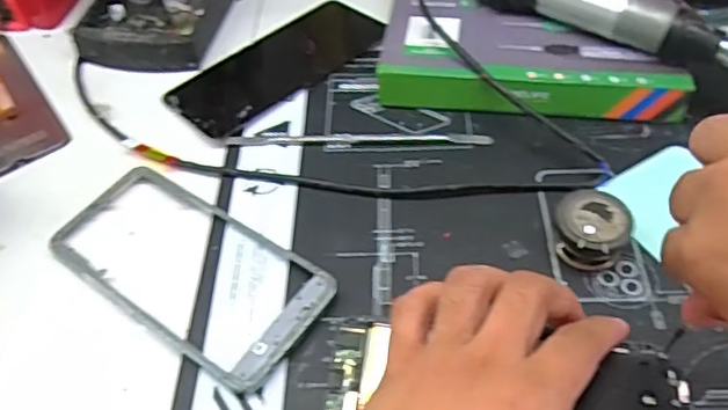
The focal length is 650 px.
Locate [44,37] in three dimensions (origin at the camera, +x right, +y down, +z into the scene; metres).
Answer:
(-0.251, -0.131, 0.509)

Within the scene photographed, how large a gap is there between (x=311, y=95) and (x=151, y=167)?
11.5cm

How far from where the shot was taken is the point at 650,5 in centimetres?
38.3

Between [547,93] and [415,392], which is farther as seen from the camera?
[547,93]

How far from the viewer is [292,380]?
1.040 ft

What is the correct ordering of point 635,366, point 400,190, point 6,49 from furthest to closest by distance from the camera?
point 6,49
point 400,190
point 635,366

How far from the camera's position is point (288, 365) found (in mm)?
322

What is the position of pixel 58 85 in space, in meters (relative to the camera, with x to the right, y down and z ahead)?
(-0.220, -0.086, 0.467)

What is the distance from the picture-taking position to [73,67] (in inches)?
18.92

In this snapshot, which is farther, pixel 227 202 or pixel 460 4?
pixel 460 4

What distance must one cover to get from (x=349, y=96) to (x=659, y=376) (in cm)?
25.3

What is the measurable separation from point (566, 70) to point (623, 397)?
199mm

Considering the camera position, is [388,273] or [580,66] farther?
[580,66]

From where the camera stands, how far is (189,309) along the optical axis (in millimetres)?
346

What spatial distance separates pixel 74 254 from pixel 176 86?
149 mm

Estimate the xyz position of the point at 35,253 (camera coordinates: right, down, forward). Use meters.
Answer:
(-0.190, 0.028, 0.374)

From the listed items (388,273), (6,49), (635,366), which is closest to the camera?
(635,366)

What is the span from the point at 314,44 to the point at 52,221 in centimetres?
28.0

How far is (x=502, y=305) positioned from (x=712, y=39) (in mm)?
224

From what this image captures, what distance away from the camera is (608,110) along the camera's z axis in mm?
402

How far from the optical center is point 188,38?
18.10 inches

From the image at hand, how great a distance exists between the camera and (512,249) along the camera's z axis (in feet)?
1.172

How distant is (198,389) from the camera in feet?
1.037
